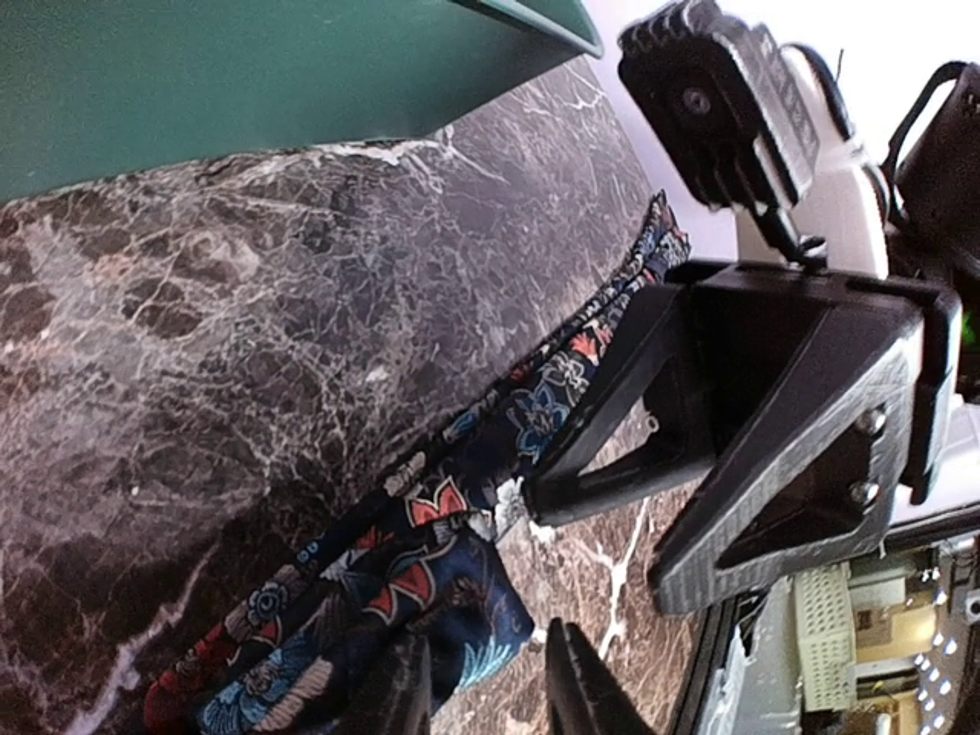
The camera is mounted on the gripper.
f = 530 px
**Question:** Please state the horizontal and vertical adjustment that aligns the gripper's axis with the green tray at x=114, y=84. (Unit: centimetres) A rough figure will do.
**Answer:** 6 cm left; 10 cm up

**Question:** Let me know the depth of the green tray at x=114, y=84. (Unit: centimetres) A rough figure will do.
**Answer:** 6 cm

